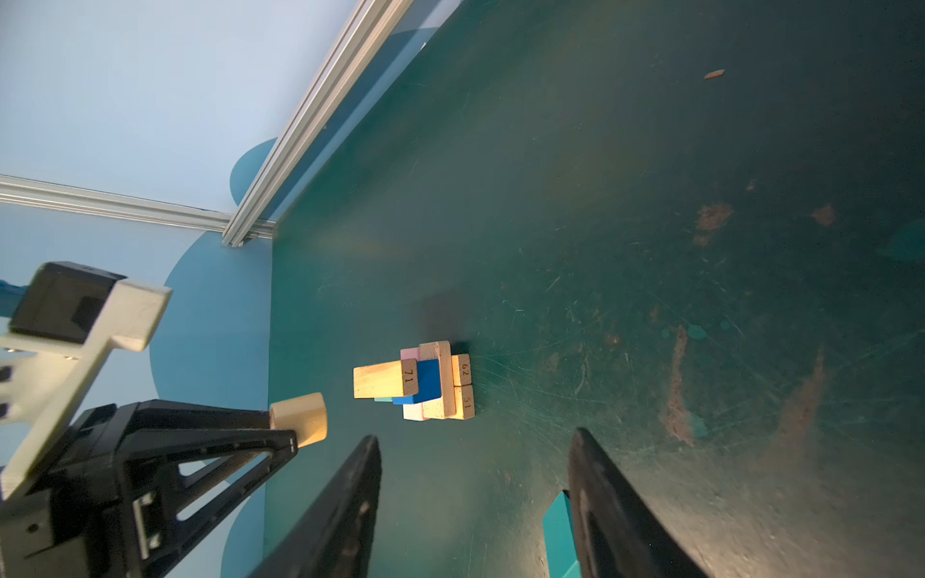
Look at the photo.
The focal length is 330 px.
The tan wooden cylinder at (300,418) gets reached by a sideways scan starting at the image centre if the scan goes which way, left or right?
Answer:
left
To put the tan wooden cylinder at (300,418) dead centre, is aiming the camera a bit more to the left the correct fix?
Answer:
yes
